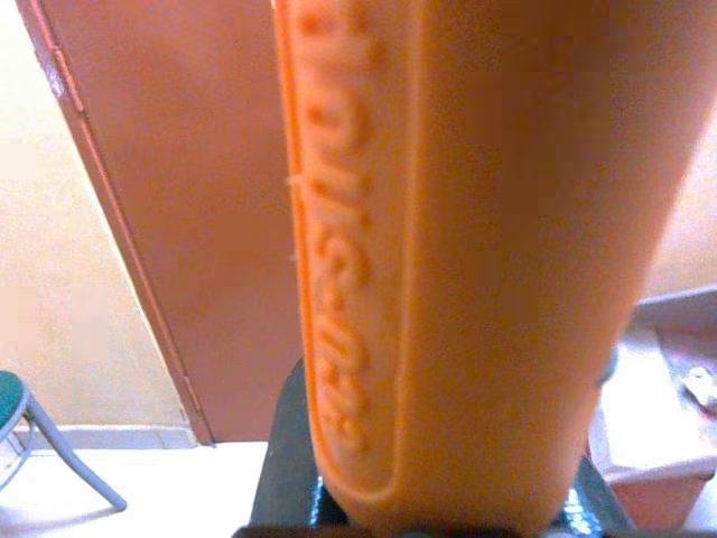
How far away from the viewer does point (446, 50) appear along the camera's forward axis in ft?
0.130

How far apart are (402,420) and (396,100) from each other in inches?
1.49

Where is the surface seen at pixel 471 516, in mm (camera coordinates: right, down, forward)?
(15, 34, 62)

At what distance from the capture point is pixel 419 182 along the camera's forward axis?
0.148 ft

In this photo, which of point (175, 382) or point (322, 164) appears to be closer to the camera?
point (322, 164)

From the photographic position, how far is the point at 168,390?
107.6cm

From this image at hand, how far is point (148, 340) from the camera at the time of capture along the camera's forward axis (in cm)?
101.3

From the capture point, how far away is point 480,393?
5.3 cm

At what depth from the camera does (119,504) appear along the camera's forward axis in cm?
99.2

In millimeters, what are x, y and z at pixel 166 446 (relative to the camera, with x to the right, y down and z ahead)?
(-502, 449, 1138)

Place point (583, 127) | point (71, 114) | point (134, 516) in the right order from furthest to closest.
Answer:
point (134, 516) > point (71, 114) > point (583, 127)

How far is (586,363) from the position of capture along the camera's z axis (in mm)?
53

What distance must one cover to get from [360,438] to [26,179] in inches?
41.48

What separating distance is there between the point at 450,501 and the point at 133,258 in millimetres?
986

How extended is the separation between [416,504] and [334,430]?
15 mm

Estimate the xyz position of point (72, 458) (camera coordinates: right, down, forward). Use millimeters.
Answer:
(-598, 387, 915)

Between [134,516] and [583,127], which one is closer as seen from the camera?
[583,127]

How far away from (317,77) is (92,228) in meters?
1.012

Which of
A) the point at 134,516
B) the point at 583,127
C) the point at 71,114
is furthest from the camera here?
the point at 134,516

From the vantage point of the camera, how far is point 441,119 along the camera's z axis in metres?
0.042

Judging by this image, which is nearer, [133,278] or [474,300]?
[474,300]

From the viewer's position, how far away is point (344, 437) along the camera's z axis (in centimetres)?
6.3

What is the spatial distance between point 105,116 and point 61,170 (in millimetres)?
156
